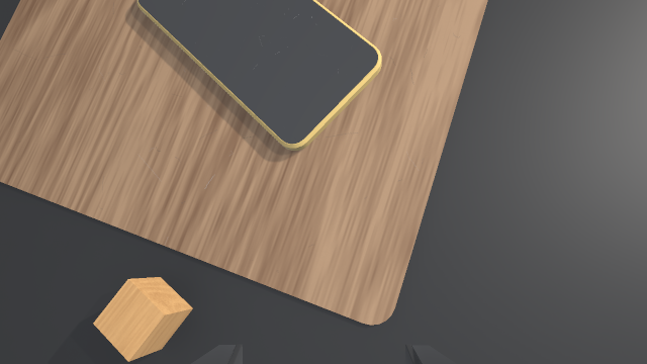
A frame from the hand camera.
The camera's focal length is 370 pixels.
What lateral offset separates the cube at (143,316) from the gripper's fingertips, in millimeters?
88 millimeters left.
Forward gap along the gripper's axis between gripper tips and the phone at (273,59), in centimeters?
12.4 centimeters.
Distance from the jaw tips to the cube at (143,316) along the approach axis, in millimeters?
74 millimeters.
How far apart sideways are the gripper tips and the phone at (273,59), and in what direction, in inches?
1.2 inches left.
